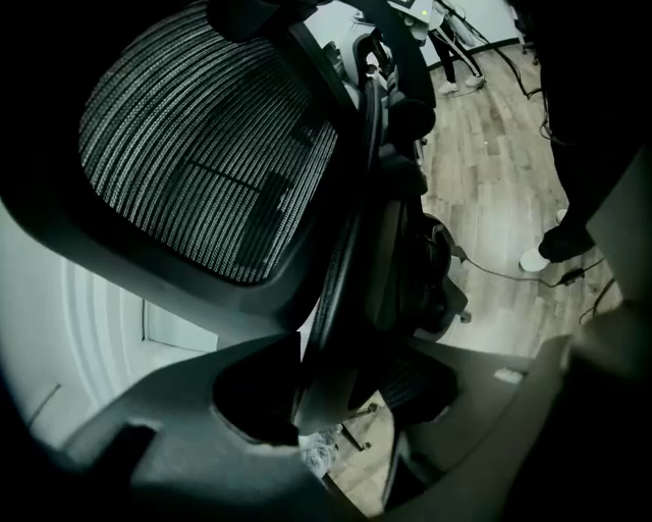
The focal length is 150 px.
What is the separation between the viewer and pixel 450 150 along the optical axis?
3.111 feet

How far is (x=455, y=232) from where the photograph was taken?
0.845 m

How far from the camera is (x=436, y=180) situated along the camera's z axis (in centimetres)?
103.4

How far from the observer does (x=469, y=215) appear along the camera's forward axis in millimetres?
785

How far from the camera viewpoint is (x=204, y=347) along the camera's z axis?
46.12 inches

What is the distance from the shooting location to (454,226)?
85.6 cm

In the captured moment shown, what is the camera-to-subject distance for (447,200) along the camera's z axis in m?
0.932
